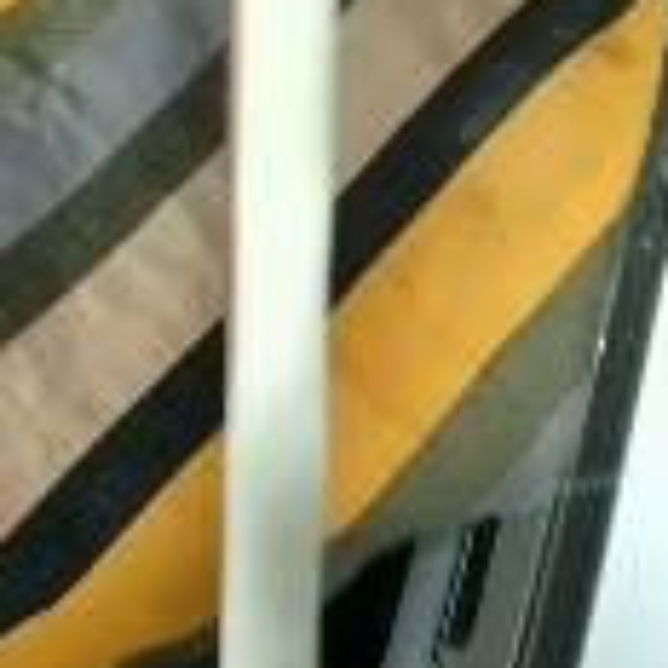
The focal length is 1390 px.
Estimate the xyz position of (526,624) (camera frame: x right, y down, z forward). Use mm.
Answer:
(41, 61, 291)

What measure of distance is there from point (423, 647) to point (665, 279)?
0.355ft

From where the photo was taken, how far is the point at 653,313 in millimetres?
328

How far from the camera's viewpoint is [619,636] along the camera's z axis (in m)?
0.292

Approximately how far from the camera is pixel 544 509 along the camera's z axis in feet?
0.991

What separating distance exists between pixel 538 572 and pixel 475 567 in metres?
0.014

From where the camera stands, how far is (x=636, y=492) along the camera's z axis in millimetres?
307

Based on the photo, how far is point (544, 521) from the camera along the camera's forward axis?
30.2cm

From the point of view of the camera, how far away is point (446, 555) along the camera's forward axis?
0.296m

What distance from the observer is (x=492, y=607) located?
0.292 metres

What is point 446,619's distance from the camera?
29.0 centimetres

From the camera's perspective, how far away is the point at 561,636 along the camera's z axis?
29.0cm

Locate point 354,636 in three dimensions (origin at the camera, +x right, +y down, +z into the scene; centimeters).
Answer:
(0.4, 6.3, 28.5)

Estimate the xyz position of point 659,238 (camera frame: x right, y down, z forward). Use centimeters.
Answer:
(7.7, -2.2, 33.8)
